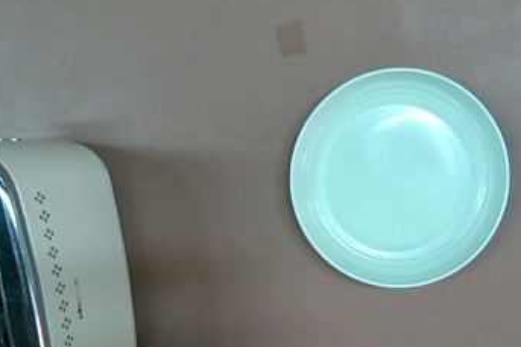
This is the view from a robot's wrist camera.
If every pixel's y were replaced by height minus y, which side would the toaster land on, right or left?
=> left
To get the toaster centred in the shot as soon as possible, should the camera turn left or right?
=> left
